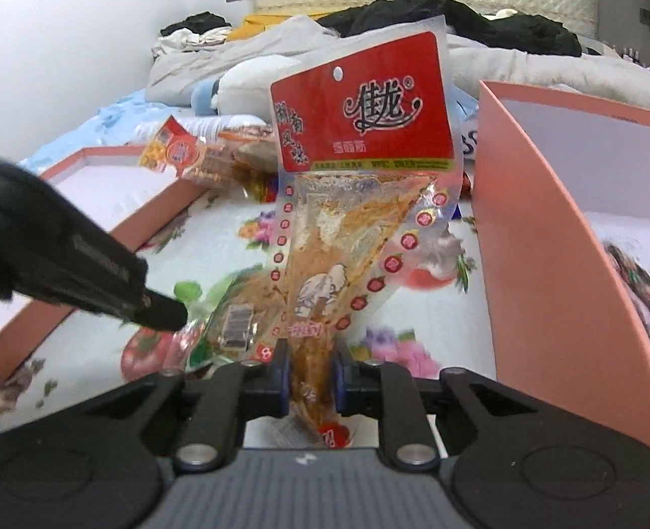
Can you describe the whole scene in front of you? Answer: A clear food packet with a red top stands between my black gripper jaws, above a surface with a fruit and flower pattern. More packets lie behind it, with salmon-pink boxes or trays to the left and right. In the background is a bed piled with bedding and clothes.
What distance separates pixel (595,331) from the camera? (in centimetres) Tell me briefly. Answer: About 8.1 centimeters from the camera.
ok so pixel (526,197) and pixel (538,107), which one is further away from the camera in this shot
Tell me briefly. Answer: Farther: pixel (538,107)
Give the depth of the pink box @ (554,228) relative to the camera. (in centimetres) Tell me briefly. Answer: 12.0 centimeters from the camera.
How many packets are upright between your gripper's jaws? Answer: There is one packet upright between my gripper's jaws.
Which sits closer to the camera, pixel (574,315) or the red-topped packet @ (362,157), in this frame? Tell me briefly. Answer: Should be pixel (574,315).
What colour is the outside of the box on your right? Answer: Salmon pink.
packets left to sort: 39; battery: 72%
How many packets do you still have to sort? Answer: I still have 39 packets to sort.
